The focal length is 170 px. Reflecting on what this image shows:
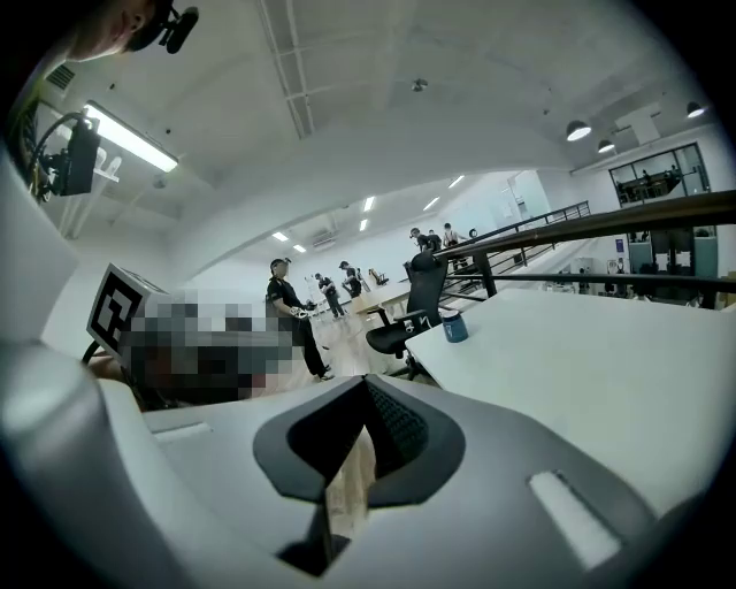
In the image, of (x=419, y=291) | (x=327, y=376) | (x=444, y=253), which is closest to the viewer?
(x=444, y=253)

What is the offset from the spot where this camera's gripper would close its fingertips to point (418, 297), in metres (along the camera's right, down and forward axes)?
(0.481, -0.013, 1.479)

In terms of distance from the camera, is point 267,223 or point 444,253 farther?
point 267,223

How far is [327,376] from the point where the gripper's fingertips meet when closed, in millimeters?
2433

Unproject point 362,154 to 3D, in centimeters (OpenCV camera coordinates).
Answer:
(-6.8, -212.2, 225.2)

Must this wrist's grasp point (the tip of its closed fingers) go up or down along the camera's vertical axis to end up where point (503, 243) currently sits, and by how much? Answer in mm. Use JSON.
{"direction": "up", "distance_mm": 320}

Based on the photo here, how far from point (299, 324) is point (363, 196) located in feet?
6.741

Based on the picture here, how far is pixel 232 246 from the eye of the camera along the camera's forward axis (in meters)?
2.250

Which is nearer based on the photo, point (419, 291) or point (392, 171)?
point (419, 291)

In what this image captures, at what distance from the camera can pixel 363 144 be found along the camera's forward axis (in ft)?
7.260

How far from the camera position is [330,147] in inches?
85.32

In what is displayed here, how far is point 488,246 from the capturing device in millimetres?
889

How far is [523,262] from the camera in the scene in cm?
302.7

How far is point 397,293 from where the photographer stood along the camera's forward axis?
1854 millimetres

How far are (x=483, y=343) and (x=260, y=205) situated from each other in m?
3.015

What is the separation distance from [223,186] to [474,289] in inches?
188.99

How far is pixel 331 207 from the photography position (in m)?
2.387

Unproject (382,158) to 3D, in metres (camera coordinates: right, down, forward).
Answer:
(0.235, -2.100, 2.301)

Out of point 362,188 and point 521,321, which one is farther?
point 362,188

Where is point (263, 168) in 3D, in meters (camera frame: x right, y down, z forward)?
(-1.592, -1.922, 2.106)

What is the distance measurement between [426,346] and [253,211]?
290.1 cm

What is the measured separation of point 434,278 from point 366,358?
4.984ft

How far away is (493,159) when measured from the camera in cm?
249.9

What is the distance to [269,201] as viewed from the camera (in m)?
2.222

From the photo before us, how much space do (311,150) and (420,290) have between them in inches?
102.48

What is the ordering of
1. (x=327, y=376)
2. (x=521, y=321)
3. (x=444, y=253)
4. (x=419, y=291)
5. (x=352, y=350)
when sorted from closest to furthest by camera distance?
1. (x=521, y=321)
2. (x=444, y=253)
3. (x=419, y=291)
4. (x=327, y=376)
5. (x=352, y=350)

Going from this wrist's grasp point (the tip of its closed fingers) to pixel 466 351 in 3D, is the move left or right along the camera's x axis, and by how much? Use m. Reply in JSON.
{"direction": "right", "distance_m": 0.310}
